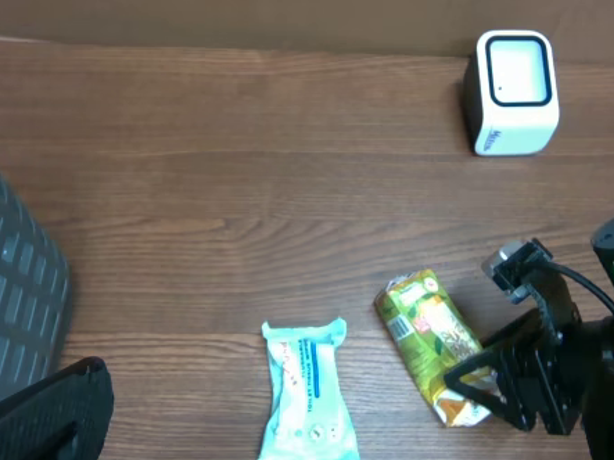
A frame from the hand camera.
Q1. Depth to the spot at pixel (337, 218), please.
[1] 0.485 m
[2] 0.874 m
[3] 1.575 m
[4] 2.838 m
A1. [1]

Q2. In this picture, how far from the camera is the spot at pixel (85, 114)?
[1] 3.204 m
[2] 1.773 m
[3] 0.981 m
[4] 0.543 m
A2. [4]

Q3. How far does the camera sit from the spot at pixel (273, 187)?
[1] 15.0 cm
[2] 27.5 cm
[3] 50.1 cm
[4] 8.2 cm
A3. [3]

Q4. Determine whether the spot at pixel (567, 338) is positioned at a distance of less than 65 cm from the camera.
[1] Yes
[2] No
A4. [1]

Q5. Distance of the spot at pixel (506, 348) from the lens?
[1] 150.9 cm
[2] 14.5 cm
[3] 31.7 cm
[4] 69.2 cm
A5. [3]

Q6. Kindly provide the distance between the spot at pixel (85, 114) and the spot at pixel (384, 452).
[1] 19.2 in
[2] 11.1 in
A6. [1]

